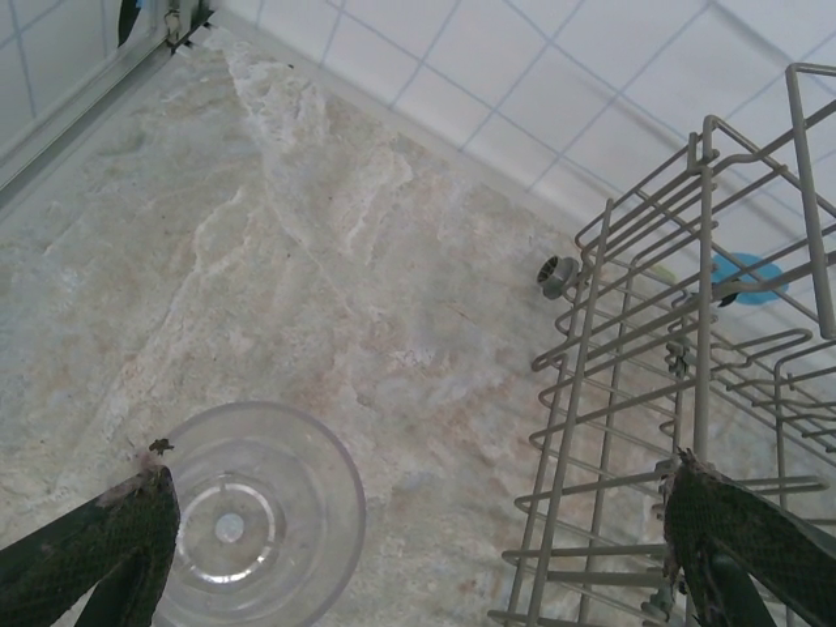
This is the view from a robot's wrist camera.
(1) sideways move needed to align with the rack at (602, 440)? Answer in cm. Positive means left.
Solution: -13.6
(2) How far away along the pointing direction is the rack from the gripper fingertips? Answer in cm.
Solution: 22.5
